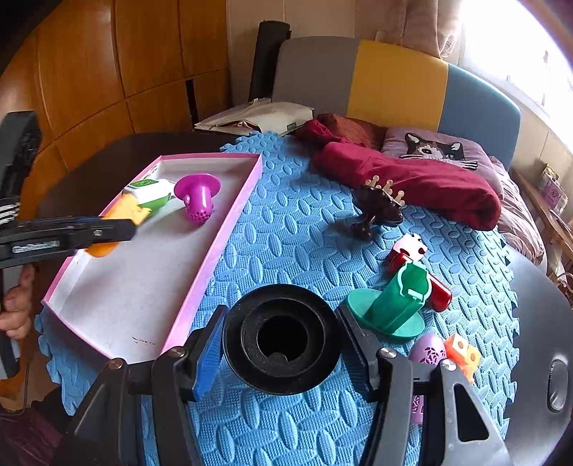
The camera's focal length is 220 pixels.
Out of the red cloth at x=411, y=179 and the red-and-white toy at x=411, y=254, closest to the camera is the red-and-white toy.
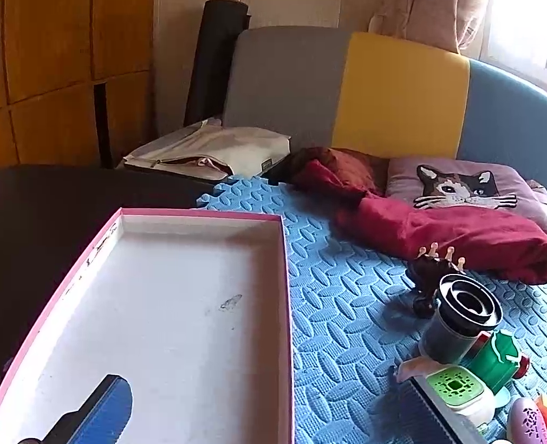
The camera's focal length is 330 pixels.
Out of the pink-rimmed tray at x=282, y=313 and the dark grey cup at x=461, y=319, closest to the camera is the dark grey cup.
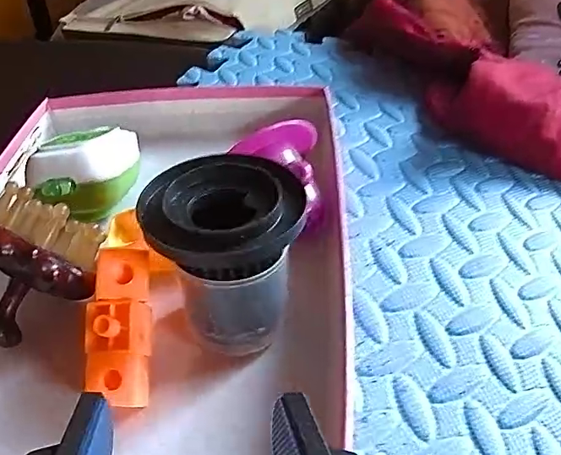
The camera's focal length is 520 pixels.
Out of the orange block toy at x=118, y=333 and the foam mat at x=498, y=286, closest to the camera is the orange block toy.
